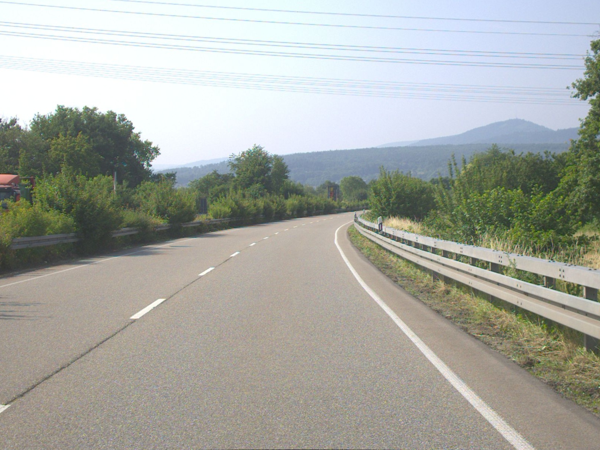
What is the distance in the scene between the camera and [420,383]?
11.6m

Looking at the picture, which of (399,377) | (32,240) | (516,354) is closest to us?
(399,377)

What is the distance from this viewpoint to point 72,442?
8524mm

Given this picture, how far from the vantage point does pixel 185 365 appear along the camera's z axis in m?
12.9

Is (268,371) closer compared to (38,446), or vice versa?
(38,446)

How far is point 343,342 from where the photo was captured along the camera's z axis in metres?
15.2

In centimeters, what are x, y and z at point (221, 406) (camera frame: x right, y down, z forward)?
(-61, 142, 1012)

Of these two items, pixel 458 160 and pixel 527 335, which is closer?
pixel 527 335

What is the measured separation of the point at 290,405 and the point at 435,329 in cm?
703

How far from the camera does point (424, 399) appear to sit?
10594 mm

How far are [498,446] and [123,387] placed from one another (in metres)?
3.99

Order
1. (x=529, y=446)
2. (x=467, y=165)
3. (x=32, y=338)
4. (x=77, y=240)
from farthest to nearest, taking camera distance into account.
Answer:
1. (x=467, y=165)
2. (x=77, y=240)
3. (x=32, y=338)
4. (x=529, y=446)

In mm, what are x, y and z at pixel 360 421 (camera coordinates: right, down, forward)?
(447, 1439, 9484)

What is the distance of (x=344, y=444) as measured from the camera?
8.51 meters

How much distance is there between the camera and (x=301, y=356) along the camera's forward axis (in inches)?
538

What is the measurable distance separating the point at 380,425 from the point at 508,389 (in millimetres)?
2239

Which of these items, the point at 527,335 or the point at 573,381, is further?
the point at 527,335

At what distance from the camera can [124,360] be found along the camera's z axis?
13208 mm

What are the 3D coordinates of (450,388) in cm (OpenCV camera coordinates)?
(131, 141, 1116)

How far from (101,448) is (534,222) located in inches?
1338

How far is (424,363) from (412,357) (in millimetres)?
507

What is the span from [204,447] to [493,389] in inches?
142

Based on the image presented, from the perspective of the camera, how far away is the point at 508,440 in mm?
8660
